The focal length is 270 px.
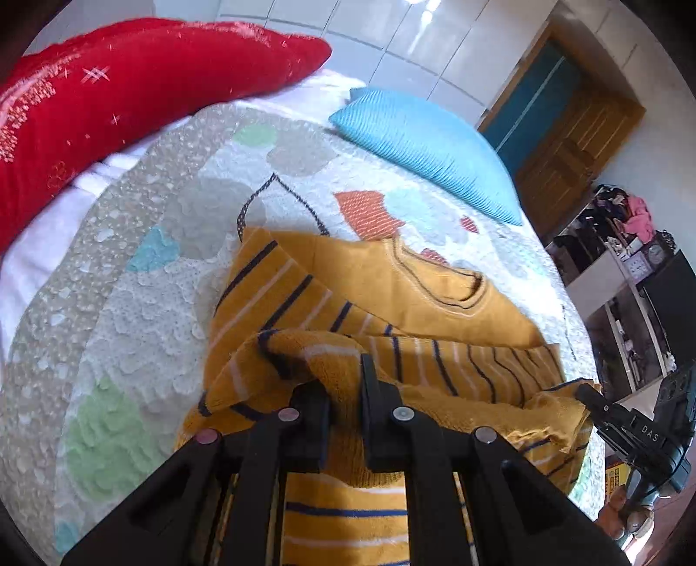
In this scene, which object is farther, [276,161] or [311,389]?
[276,161]

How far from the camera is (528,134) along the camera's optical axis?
213.8cm

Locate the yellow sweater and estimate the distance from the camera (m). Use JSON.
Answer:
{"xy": [391, 296], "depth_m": 0.262}

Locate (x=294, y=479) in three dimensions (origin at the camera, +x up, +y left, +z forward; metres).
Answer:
(-0.111, 0.030, 0.129)

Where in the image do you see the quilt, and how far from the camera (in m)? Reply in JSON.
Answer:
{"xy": [130, 283], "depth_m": 0.170}

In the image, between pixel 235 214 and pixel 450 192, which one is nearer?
pixel 235 214

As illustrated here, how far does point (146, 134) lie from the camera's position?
26.5cm

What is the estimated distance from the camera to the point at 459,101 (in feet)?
4.751

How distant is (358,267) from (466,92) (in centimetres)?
198.7

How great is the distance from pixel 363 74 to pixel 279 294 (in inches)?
74.89

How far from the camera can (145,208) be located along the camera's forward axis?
0.685 feet

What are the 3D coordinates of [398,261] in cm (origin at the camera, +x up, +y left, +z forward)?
(3.5, -5.9, 29.4)

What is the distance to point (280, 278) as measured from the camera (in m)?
0.207

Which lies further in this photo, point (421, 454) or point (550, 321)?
point (550, 321)

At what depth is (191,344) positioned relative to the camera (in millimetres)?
173

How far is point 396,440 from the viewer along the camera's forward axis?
0.234ft

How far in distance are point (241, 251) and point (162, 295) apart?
0.077 meters

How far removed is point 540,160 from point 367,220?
3.115 m

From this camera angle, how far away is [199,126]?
12.28 inches
